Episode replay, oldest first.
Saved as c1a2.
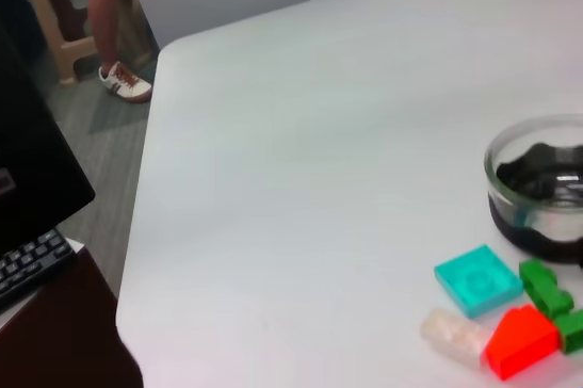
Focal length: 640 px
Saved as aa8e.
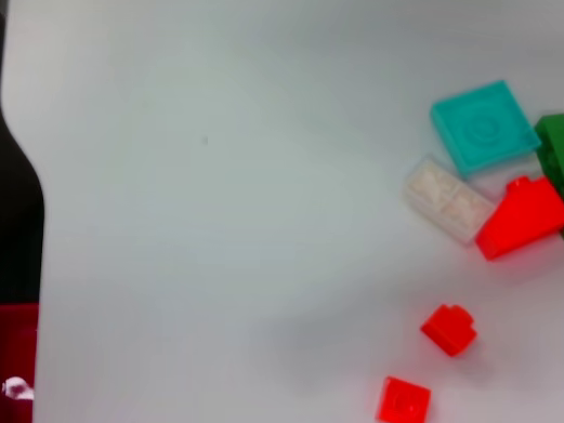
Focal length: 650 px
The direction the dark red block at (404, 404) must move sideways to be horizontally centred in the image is left.
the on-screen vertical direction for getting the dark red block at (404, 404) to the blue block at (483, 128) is up
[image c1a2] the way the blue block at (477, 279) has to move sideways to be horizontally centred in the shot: left.
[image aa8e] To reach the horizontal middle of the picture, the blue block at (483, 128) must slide left.
